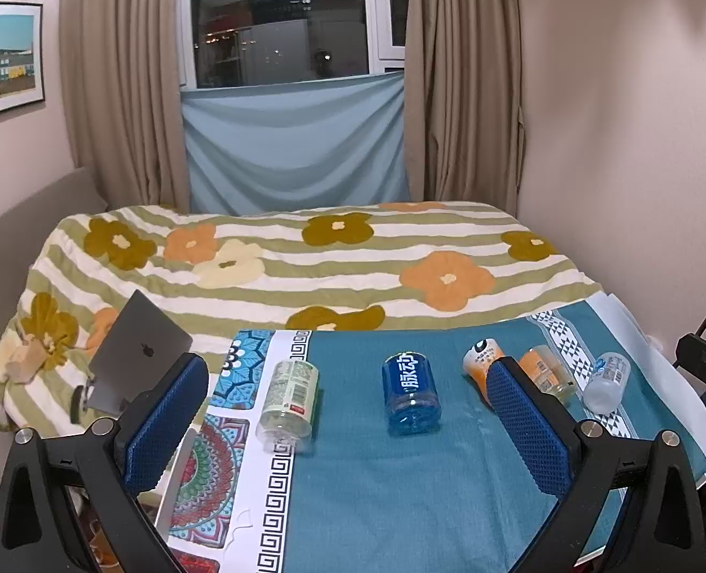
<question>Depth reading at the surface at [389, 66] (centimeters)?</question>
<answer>131.2 cm.</answer>
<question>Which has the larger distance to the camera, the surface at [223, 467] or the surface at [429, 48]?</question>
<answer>The surface at [429, 48].</answer>
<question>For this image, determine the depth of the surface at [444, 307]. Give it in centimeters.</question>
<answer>86.7 cm.</answer>
